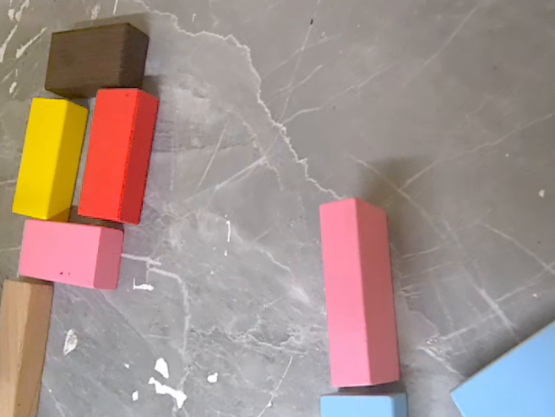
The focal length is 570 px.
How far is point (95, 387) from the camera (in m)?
0.290
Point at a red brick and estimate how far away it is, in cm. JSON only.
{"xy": [119, 157], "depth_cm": 27.6}
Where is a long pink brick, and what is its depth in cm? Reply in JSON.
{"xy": [355, 290], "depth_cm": 19.4}
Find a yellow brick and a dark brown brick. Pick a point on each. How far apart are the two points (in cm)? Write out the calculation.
Yellow brick: at (51, 157), depth ≈ 30.2 cm
Dark brown brick: at (98, 58), depth ≈ 29.0 cm
Gap in the image plane ≈ 5.3 cm
Depth gap = 30.2 - 29.0 = 1.2 cm
Total distance = √(gap in the image plane² + depth gap²) = √(5.3² + 1.2²) = 5.4 cm
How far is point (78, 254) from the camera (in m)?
0.284
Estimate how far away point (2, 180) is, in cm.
34.7
